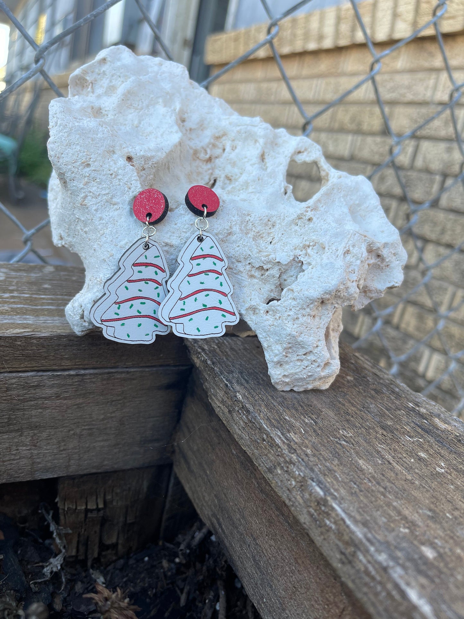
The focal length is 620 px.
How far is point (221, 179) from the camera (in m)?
0.348
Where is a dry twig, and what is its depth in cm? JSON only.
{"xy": [62, 547], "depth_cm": 38.4}
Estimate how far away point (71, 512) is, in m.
0.391
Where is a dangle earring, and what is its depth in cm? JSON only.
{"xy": [137, 281], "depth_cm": 30.8}
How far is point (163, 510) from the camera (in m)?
0.428
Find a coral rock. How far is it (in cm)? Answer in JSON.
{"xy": [249, 222], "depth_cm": 32.6}
